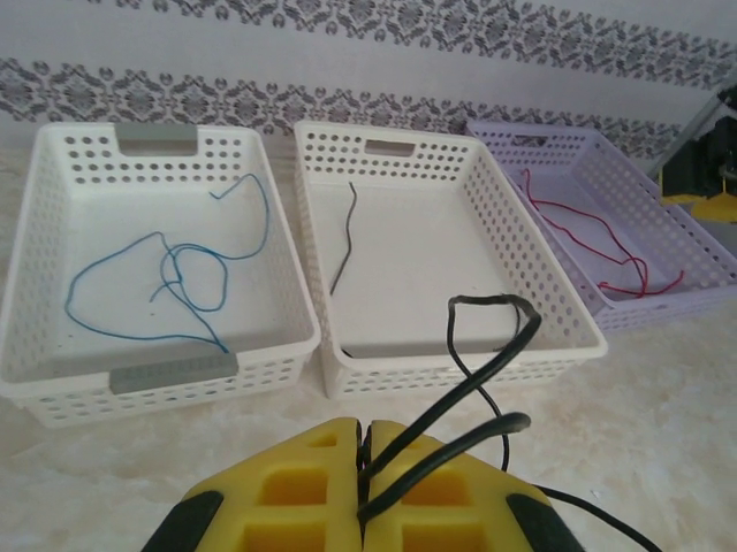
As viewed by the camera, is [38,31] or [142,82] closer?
[38,31]

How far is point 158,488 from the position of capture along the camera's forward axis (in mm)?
322

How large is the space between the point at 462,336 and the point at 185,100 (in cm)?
41.6

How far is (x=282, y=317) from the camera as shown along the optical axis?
0.432 m

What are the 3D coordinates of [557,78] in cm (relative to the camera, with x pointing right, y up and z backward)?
(28.1, 28.7, -64.0)

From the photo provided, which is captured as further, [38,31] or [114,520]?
[38,31]

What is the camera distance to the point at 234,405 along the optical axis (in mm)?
376

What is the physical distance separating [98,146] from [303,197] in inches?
8.38

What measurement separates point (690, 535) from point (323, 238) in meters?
0.449

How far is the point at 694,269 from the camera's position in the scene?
1.950ft

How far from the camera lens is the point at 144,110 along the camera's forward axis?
525 millimetres

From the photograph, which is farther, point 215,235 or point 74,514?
point 215,235

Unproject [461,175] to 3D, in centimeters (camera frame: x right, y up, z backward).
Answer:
(14.0, 14.5, -63.0)

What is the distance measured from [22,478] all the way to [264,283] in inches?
9.62

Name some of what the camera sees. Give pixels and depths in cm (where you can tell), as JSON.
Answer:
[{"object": "blue cable", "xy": [162, 245]}, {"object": "thin dark cable", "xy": [348, 220]}, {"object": "lavender basket", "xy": [656, 311], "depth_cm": 50.8}, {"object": "doubled black cable", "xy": [499, 359]}]

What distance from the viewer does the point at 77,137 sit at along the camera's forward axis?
17.43 inches

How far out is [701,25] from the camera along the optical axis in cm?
63.2

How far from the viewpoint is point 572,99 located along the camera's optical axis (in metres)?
0.674
